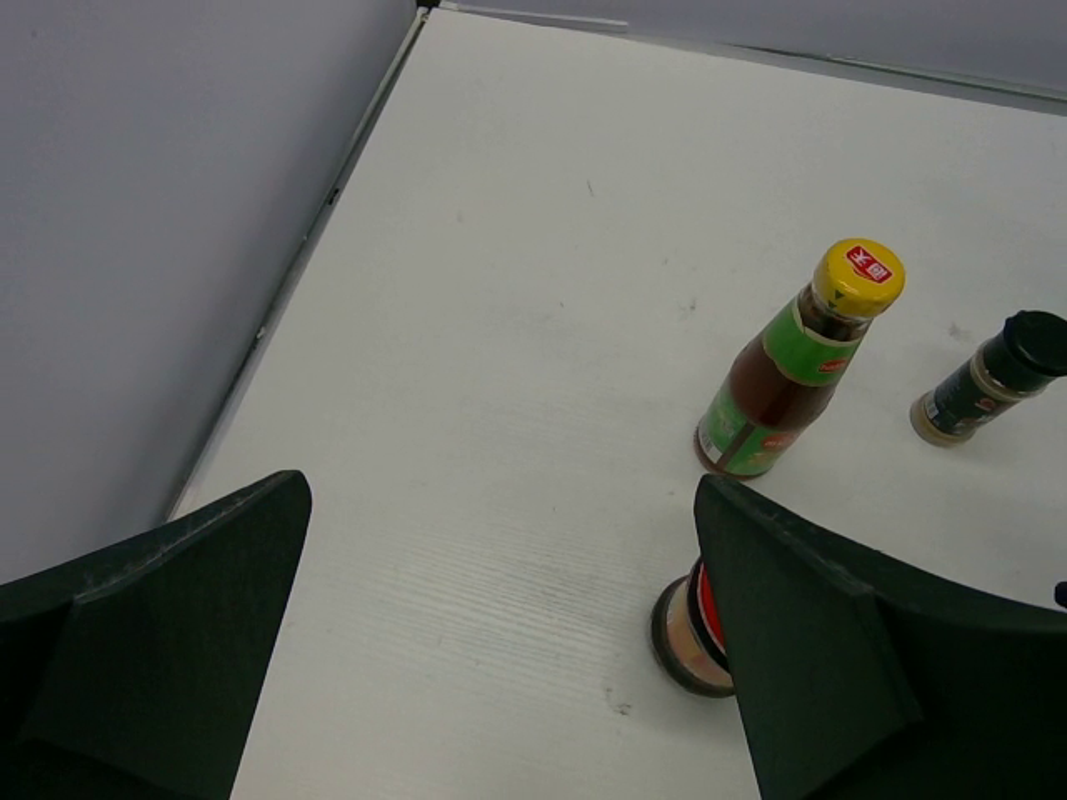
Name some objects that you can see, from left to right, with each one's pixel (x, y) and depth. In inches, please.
- sauce bottle: [789, 374]; 11.7 in
- black capped spice jar: [1029, 354]; 13.2 in

